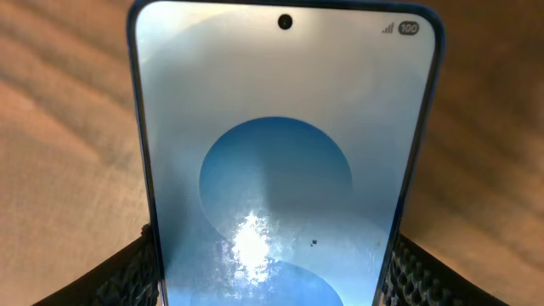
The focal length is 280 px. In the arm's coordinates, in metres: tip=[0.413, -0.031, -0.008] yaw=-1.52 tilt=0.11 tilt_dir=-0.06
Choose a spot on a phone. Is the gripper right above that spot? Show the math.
Phone: pixel (284, 85)
Where the gripper would land: (271, 250)
Gap right in the image ≈ 0.003 m
Gap up in the image ≈ 0.057 m
Image right, in the arm's axes = (cos(yaw), sin(yaw)) = (cos(-1.52), sin(-1.52)) = (0.051, -0.999)
Image up, in the arm's axes = (-sin(yaw), cos(yaw)) = (0.999, 0.051)
Move = gap right · image right + gap up · image up = 0.003 · (0.051, -0.999) + 0.057 · (0.999, 0.051) = (0.057, 0.000) m
Target = tip + move = (0.413, -0.031) + (0.057, 0.000) = (0.470, -0.031) m
Distance to move = √(0.057² + 0.000²) = 0.057 m
Lined up (within 0.02 m)? 0.057 ≥ 0.02, so no
